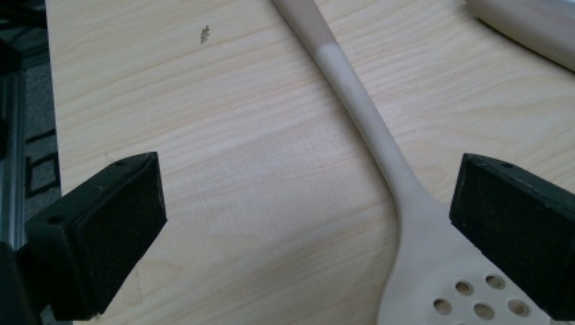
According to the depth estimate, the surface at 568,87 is 0.165 m from the camera.
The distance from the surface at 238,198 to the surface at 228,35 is 0.115 m.
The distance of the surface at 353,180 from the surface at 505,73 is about 0.112 m.
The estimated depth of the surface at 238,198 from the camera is 0.161 m.
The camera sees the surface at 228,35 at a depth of 0.202 m.
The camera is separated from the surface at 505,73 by 0.172 m.
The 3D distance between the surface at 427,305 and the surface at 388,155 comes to 0.069 m.
